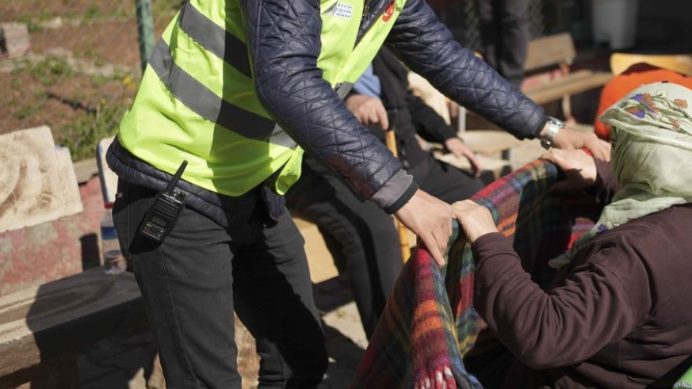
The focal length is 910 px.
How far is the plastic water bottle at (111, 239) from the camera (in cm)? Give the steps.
Opposite edges: (106, 208), (120, 273)
Real size ≈ 27.4 cm
Size in pixels = √((120 − 106)² + (273 − 208)²) = 66 px
Distance = focal length × real size / size in pixels = 910 × 27.4 / 66 = 377.8 cm
